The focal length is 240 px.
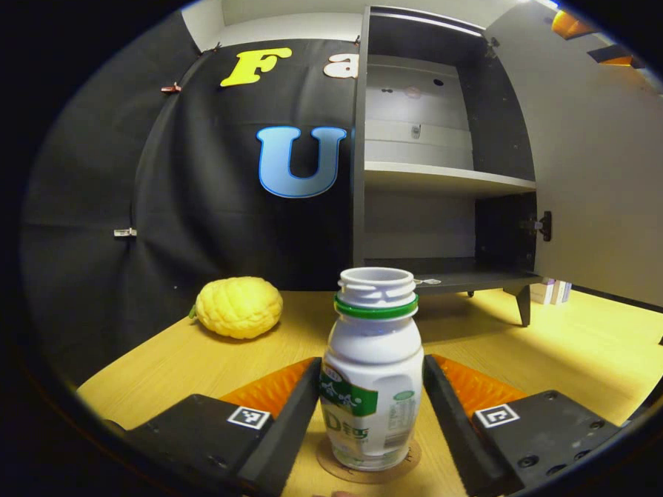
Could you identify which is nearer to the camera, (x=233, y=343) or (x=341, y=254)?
(x=233, y=343)

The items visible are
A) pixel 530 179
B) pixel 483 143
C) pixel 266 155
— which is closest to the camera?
pixel 530 179

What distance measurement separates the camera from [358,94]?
11.41 inches

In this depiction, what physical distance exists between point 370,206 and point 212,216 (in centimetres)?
53.5

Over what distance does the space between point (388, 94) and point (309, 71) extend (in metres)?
0.446

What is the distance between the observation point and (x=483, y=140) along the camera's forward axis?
49.2 centimetres

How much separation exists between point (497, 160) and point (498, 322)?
1.466 feet

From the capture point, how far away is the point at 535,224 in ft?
1.057

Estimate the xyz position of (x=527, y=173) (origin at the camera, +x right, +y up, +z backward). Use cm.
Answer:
(39.2, 17.8, -33.7)

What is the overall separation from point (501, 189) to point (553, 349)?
14.50 inches

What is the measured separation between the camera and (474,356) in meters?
0.297

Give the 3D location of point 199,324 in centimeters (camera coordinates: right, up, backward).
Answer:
(-31.3, -19.6, -46.5)

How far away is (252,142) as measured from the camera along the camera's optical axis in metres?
0.729

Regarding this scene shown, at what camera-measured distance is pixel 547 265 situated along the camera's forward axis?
287mm

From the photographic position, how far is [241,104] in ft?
2.330

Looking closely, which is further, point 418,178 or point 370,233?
point 370,233

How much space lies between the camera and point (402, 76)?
55.1 cm

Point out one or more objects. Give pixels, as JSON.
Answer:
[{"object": "tabletop", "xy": [565, 348]}]
